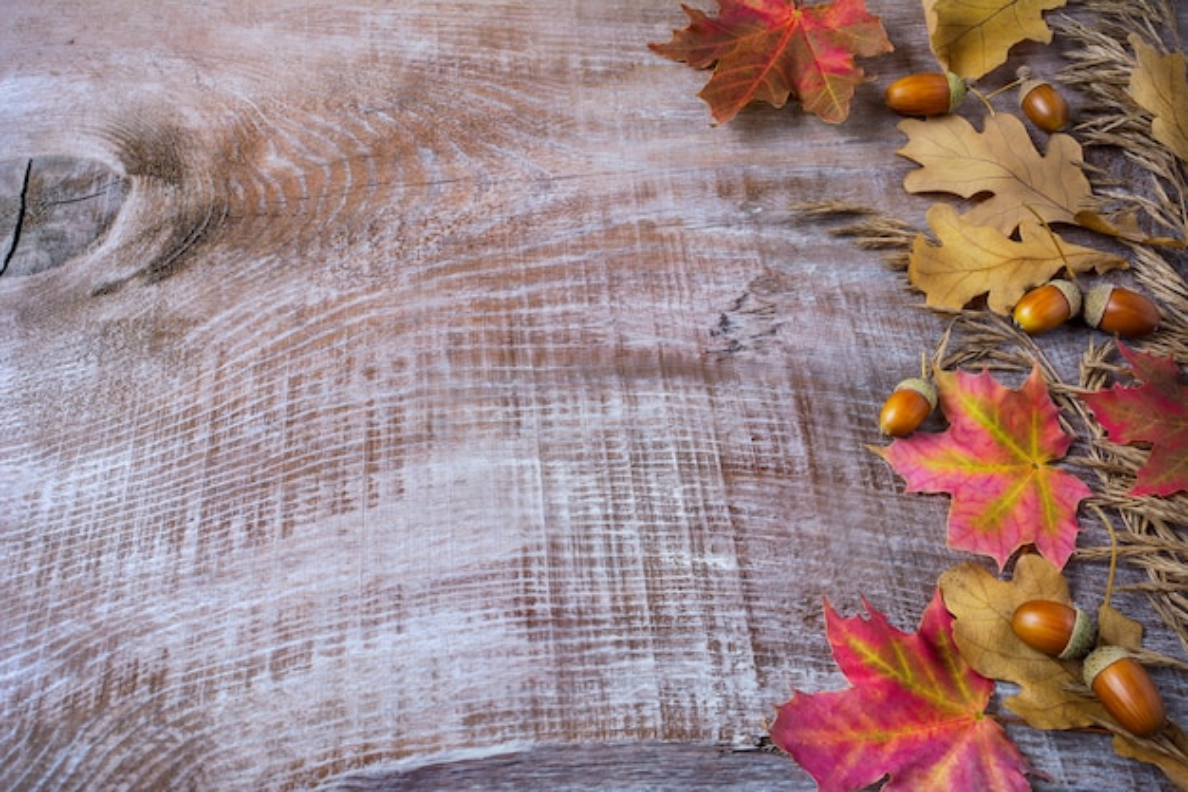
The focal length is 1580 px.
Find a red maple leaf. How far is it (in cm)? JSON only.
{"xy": [997, 468], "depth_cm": 50.9}
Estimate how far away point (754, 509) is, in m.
0.514
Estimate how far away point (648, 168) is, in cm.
58.6
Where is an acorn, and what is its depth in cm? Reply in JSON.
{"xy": [1126, 690], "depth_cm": 46.5}
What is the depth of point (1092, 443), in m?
0.522
